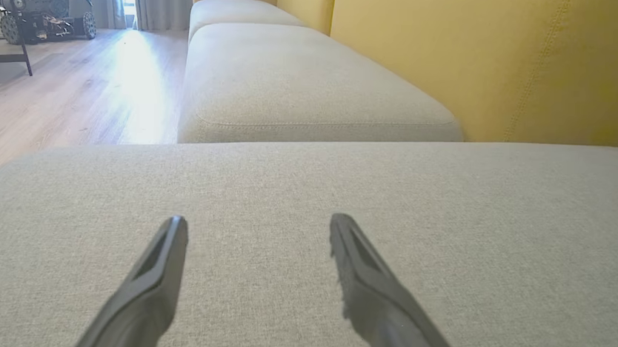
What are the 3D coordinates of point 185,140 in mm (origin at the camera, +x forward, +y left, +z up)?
(669, 235, 64)

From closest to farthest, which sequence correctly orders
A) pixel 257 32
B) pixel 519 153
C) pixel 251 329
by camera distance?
pixel 251 329
pixel 519 153
pixel 257 32

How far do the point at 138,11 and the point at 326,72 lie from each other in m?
3.20

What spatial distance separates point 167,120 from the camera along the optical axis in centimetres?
148.6

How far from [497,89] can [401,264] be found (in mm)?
593

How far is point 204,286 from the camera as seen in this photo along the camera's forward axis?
245 mm

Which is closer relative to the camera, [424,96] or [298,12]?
[424,96]

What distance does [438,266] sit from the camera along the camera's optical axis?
29.2 centimetres

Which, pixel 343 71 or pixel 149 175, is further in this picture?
pixel 343 71

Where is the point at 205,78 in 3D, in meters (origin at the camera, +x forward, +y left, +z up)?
(0.806, 0.234, 0.215)

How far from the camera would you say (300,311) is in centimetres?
23.9

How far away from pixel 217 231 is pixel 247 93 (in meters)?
0.46

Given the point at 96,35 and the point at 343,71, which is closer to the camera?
the point at 343,71

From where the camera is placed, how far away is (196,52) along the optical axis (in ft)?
3.60

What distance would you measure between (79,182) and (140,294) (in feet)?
1.15

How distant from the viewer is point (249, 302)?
240 mm

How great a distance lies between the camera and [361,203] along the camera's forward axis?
1.167 ft

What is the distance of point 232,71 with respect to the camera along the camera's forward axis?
0.83 metres

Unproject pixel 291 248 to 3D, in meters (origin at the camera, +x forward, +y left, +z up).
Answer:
(0.290, 0.014, -0.060)

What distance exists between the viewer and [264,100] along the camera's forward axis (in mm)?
696

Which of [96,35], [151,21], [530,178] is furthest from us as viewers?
[151,21]

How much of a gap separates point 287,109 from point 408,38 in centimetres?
53.8
